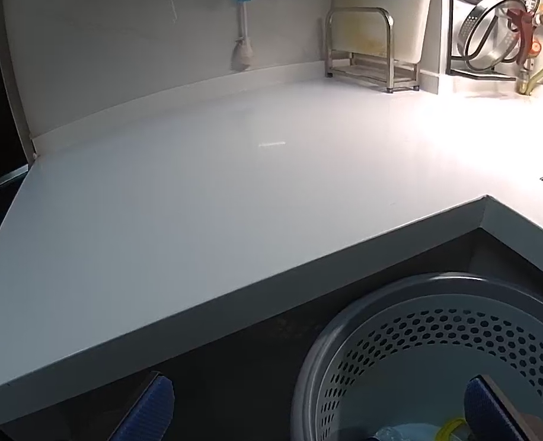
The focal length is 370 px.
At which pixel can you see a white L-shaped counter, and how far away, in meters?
(231, 186), 0.351 meters

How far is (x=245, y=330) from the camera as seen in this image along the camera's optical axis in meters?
0.254

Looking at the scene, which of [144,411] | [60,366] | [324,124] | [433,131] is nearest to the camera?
[144,411]

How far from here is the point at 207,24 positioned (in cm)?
66.2

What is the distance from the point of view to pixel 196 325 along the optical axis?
0.224 m

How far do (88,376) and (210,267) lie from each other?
0.115 m

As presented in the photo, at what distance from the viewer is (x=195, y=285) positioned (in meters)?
0.235

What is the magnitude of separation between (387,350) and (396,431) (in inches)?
6.87

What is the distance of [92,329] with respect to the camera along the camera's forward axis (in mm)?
210

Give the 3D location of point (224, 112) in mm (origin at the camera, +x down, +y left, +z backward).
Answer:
(-186, 83, -603)

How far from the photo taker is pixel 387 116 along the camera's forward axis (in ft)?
1.670

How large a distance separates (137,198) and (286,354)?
0.214 metres

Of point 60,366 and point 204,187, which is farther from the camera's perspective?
point 204,187

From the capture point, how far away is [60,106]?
61.0 cm

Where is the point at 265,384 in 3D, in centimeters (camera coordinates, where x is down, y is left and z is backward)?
(14.3, 0.8, -29.7)

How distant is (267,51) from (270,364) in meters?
0.672

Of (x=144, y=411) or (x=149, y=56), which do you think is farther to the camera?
(x=149, y=56)

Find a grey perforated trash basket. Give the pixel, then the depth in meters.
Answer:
(444, 293), 0.302 meters

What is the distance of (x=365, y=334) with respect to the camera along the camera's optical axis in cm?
29.9
